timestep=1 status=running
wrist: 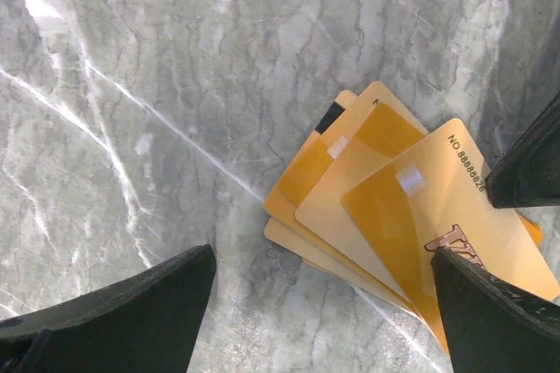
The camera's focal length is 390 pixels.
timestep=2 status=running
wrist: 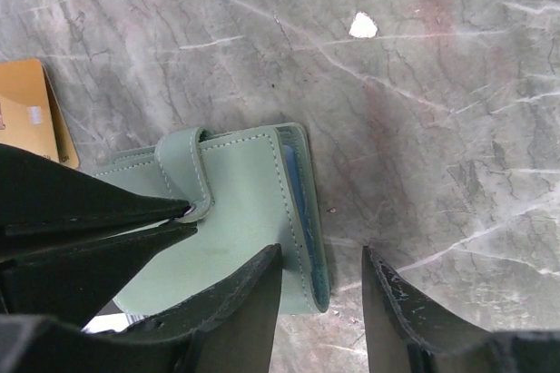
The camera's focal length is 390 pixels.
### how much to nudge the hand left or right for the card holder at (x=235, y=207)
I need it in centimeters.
3.4 cm to the left

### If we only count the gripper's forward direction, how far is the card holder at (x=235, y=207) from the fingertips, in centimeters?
1.7 cm

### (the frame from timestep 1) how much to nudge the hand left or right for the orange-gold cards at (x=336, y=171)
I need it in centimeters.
0.5 cm to the right

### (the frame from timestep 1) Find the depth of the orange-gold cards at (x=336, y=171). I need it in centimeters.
14.6 cm

